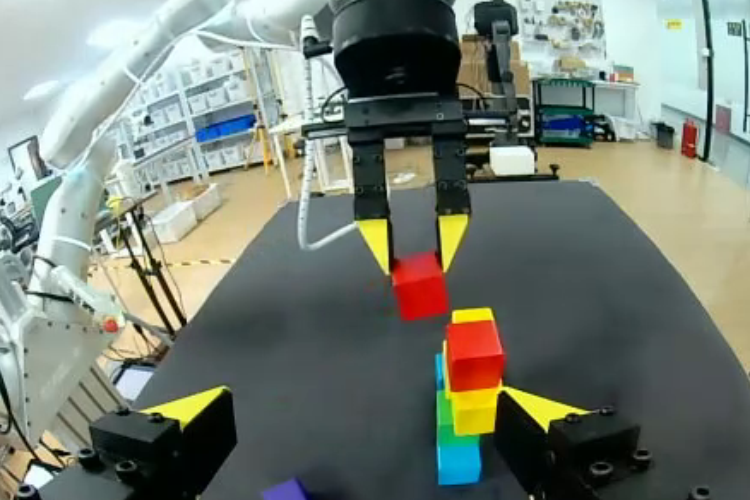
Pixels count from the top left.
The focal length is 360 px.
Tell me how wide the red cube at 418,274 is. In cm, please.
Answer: 3.0
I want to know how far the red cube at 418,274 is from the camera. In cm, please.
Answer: 22.0
